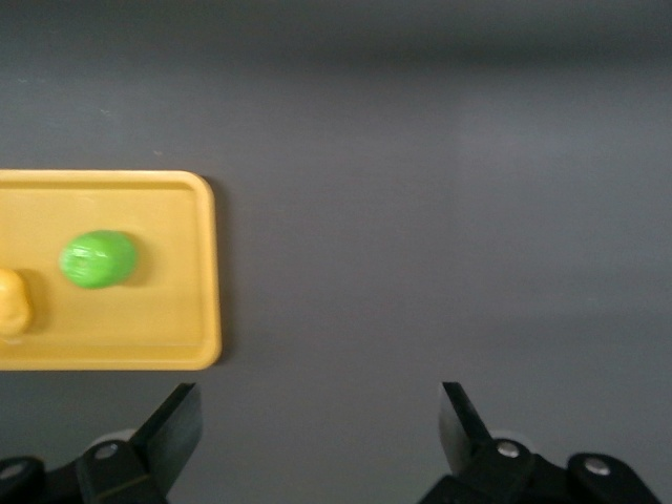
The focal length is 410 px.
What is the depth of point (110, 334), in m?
0.569
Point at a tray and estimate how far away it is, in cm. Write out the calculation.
Pixel: (154, 320)
Endpoints: (110, 171), (110, 369)
Size in pixels = 369 − 171 = 198 px
Real size ≈ 26.6 cm
Depth = focal length × real size ÷ size in pixels = 410 × 26.6 ÷ 198 = 55.1 cm
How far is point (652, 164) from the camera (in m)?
0.542
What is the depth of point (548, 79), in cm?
52.2
